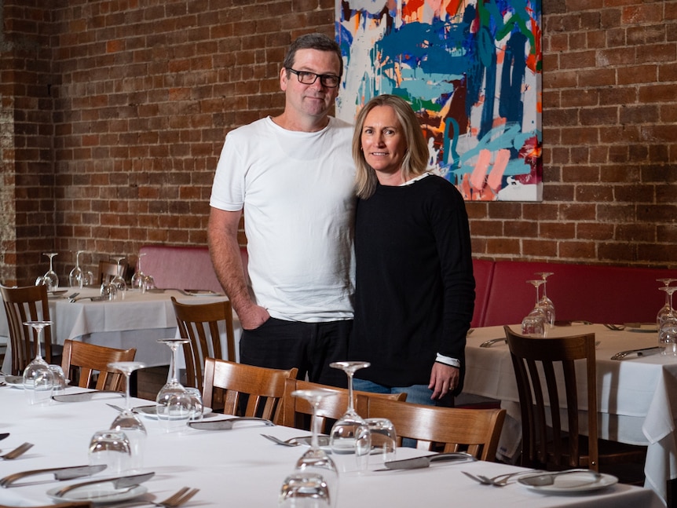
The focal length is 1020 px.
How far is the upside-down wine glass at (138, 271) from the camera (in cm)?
604.1
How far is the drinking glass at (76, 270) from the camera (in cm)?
640.6
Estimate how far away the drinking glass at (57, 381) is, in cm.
289.3
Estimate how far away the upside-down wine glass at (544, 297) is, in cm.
421.1
